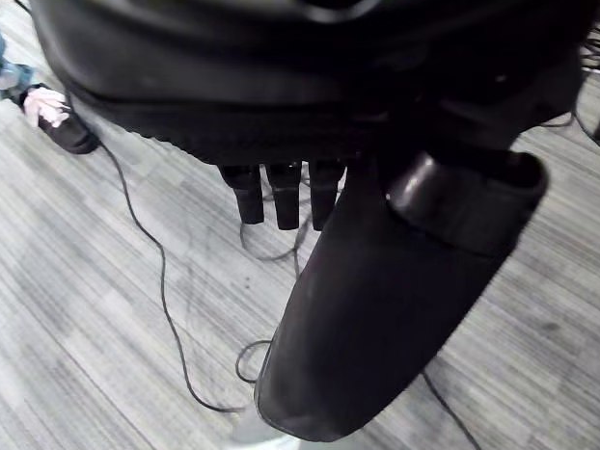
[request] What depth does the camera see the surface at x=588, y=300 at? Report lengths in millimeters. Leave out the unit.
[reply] 552
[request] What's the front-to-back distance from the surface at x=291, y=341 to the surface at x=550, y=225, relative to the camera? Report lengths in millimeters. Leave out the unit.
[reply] 536
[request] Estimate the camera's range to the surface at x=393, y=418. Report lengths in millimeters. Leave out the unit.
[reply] 526
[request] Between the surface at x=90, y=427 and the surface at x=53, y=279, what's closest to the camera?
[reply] surface at x=90, y=427
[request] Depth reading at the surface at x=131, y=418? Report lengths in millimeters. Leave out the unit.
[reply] 592
